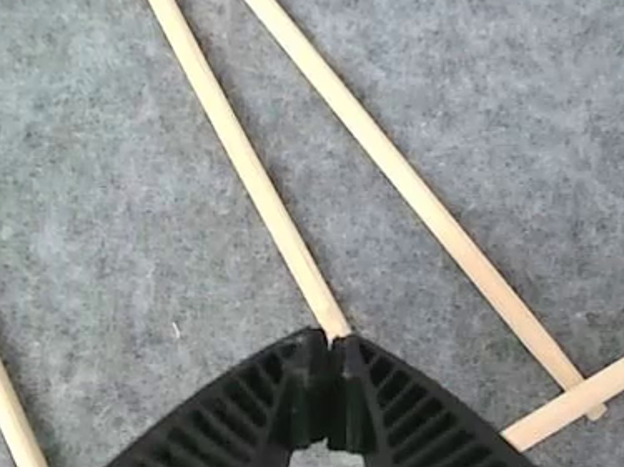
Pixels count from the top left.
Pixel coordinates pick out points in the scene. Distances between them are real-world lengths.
Straight-line distance, the spot at pixel 411,2 to the spot at pixel 180,379?
approx. 0.10 m
is the spot at pixel 180,379 closer than 0.43 m to the camera
Return a boolean.
true
The spot at pixel 378,251 closer than 0.4 m to the lens? Return a boolean.
true
I need the actual distance from the spot at pixel 378,251 to the spot at pixel 589,270, not the on-screen one.
approx. 0.05 m
